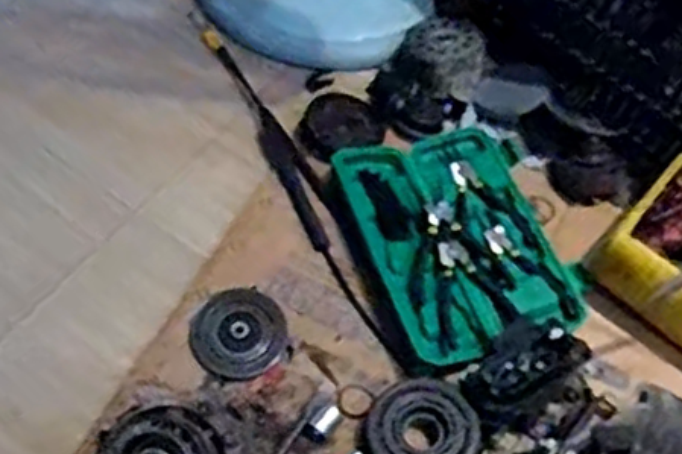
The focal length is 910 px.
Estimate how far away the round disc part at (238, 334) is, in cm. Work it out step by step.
Endpoints: (187, 336), (289, 336)
True size ≈ 11.3 cm
Size in the image = 289 - 187 = 102 px
Distance from the camera = focal length · true size / size in the image = 910 · 11.3 / 102 = 100.8 cm
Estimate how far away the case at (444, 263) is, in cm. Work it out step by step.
Endpoints: (365, 147), (472, 362)
True size ≈ 27.8 cm
Size in the image = √((472 - 365)² + (362 - 147)²) = 240 px
Distance from the camera = focal length · true size / size in the image = 910 · 27.8 / 240 = 105.4 cm
